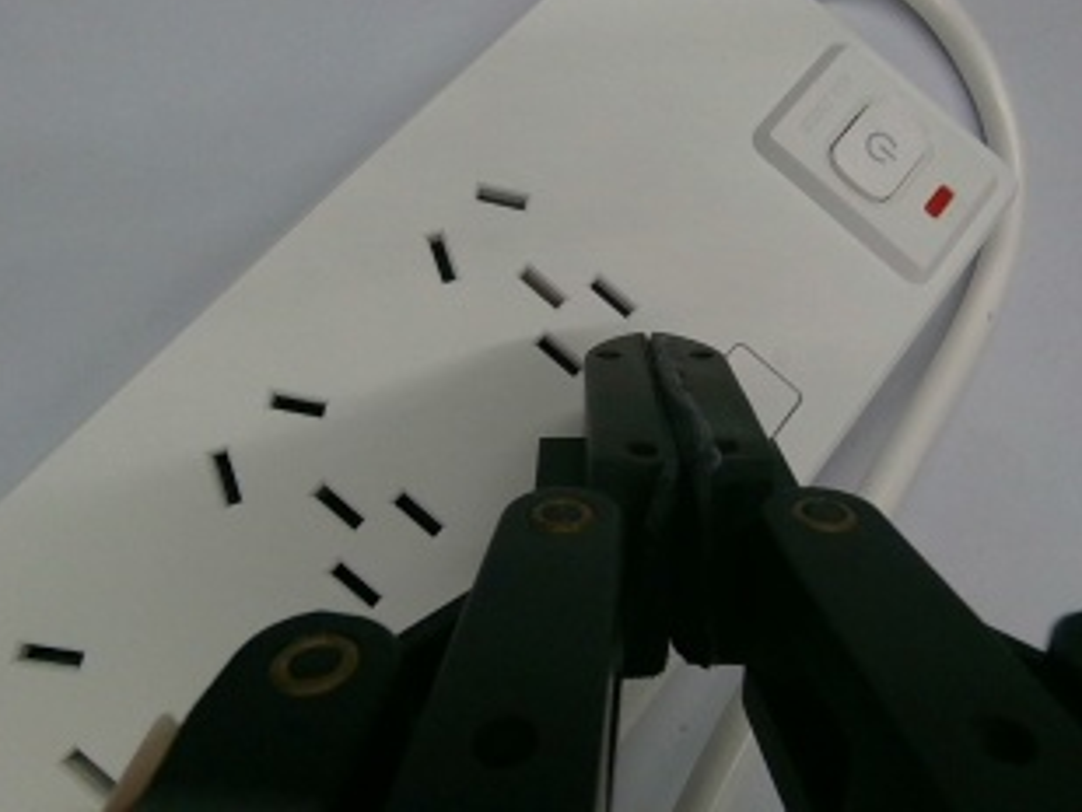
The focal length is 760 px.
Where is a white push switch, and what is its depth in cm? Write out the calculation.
Position in the image: (880, 145)
Opposite edges: (851, 123), (910, 173)
Span in pixels = √((910 - 851)² + (173 - 123)²) = 77 px
True span ≈ 1.3 cm
Depth = focal length × true span / span in pixels = 760 × 1.3 / 77 = 12.8 cm
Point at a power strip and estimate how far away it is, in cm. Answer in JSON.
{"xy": [681, 173], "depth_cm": 12.4}
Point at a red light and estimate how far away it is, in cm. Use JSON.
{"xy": [936, 204], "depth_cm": 12.9}
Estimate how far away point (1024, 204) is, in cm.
15.9
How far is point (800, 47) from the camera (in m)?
0.132
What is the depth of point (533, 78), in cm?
12.4
